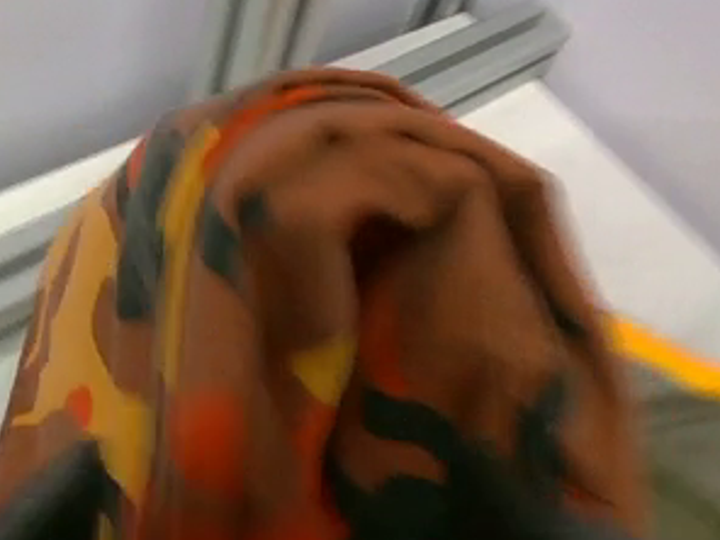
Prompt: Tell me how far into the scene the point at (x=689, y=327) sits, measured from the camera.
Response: About 23.9 in.

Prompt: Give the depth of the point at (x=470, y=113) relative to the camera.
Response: About 26.0 in.

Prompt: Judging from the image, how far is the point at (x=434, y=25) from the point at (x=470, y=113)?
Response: About 3.0 in.

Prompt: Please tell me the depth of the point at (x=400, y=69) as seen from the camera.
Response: About 24.0 in.

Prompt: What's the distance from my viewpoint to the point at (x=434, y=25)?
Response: About 27.2 in.

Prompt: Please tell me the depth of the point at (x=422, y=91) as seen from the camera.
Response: About 23.7 in.

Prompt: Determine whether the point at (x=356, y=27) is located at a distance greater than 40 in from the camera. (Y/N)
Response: N.

